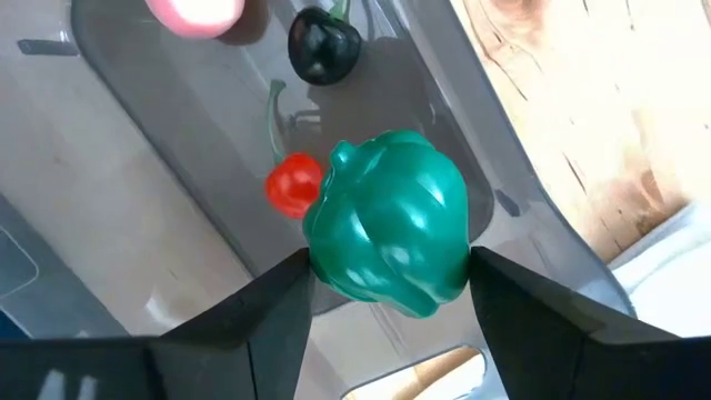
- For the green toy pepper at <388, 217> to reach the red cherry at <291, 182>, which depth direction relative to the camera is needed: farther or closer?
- Farther
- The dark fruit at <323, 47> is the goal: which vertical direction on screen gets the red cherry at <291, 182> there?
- Up
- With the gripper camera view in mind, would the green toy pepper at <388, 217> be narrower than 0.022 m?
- No
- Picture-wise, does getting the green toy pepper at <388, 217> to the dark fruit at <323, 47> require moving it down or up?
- Up
